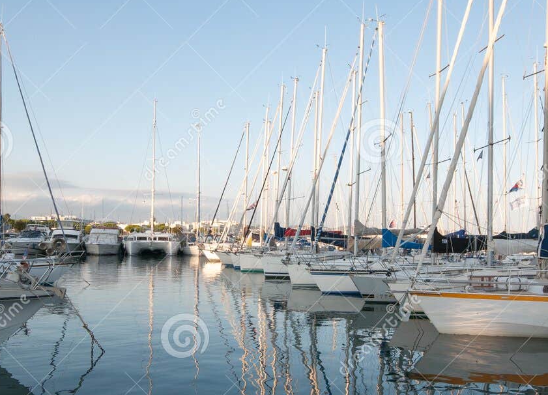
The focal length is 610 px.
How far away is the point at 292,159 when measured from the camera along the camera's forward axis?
150ft

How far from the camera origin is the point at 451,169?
18.8 metres

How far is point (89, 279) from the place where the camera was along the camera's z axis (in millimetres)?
39719

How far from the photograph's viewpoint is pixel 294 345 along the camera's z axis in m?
17.0

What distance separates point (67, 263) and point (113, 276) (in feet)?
73.8

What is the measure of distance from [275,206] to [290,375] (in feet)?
97.0

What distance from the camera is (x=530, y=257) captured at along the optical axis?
1002 inches

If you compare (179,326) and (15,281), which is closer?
(15,281)

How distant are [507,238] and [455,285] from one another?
59.7 ft

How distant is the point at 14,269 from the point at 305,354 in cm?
767

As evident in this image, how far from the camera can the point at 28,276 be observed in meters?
14.6

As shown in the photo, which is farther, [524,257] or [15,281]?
[524,257]

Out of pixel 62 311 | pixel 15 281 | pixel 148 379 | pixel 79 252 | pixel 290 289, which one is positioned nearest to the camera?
pixel 148 379

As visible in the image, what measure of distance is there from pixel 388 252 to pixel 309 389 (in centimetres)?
1833

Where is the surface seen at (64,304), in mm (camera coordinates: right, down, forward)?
(-8991, 4593, 25817)

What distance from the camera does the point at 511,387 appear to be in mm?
12168

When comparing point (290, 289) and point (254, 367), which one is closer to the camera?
point (254, 367)

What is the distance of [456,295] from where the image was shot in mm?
17080

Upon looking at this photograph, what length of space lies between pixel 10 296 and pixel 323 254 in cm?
2405

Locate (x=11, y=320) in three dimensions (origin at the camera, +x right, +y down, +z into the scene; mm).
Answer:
(-5999, 2820, 13744)

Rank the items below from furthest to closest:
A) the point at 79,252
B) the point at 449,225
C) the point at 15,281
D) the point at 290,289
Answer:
the point at 449,225
the point at 290,289
the point at 79,252
the point at 15,281

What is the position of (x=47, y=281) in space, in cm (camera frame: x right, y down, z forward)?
(-810, 302, 2162)

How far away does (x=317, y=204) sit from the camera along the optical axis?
39654mm
